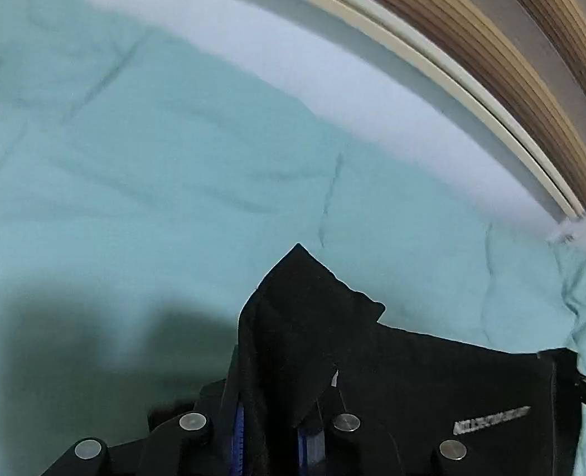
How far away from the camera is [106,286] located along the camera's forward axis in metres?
0.253

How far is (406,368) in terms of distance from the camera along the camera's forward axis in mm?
172

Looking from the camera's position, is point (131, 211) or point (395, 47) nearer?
point (131, 211)

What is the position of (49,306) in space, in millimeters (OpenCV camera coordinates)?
(-188, 50, 215)

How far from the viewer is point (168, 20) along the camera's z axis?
0.481 m

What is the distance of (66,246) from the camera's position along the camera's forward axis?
0.251m

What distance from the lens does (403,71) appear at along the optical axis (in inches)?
22.75

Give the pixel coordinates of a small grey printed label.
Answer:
(492, 419)

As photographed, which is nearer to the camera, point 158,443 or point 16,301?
point 158,443

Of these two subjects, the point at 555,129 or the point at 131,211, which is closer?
the point at 131,211

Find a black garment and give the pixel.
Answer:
(448, 385)

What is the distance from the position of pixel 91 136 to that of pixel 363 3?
1.495ft

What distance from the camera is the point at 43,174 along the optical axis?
274 mm

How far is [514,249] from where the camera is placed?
695mm

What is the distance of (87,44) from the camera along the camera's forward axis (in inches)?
15.32

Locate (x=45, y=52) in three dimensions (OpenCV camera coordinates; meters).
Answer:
(-0.346, -0.276, 0.345)

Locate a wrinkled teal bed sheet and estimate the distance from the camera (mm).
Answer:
(85, 174), 302 mm

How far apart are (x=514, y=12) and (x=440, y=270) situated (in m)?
0.532

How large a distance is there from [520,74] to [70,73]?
31.53 inches
